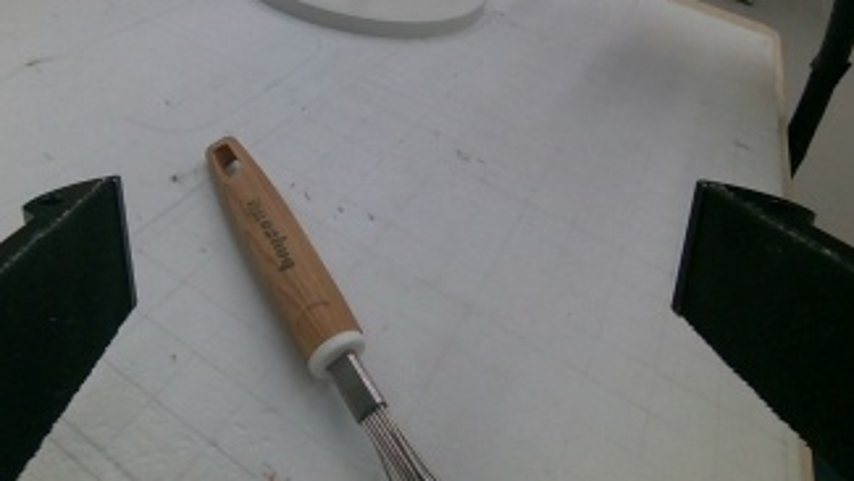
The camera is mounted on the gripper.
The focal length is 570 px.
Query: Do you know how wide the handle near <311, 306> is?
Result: 21 mm wide.
